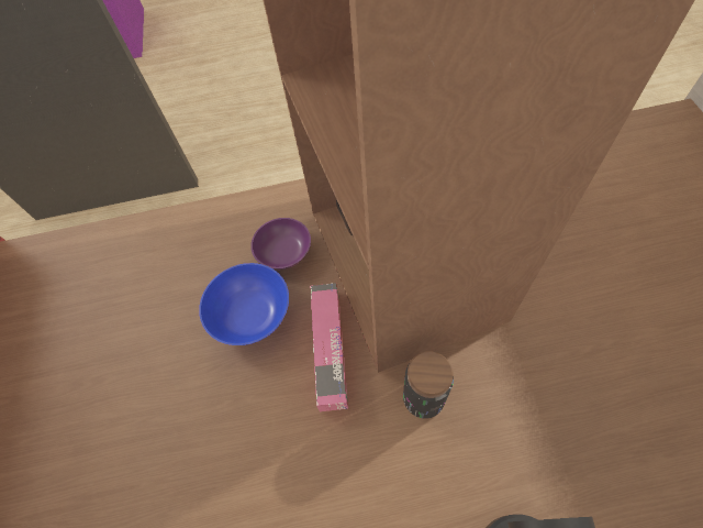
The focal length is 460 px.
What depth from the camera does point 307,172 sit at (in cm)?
77.6

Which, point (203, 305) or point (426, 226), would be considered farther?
point (203, 305)

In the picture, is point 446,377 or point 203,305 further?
point 203,305

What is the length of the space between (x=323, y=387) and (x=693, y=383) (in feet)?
1.789

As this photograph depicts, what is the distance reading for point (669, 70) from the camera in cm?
230.2

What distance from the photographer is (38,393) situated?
74.2cm

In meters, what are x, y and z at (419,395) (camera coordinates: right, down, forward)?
(0.086, 0.168, 0.591)

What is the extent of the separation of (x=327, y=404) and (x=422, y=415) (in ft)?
0.446

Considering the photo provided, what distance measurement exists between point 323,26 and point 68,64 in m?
1.357

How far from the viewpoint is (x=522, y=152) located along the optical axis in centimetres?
37.0

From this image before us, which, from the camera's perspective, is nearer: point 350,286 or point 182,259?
point 350,286

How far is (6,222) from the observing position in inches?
82.62

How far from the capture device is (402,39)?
245 millimetres

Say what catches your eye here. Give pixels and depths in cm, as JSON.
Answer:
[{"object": "box", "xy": [328, 349], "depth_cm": 70.7}, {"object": "bowl", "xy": [244, 304], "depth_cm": 79.3}, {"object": "jar", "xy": [427, 384], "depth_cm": 58.0}]

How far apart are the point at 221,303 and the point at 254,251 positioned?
0.352 feet

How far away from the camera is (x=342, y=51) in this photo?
61.3cm

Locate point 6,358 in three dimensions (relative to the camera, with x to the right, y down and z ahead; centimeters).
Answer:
(-58.1, 15.8, 77.7)

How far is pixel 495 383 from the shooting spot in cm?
70.0
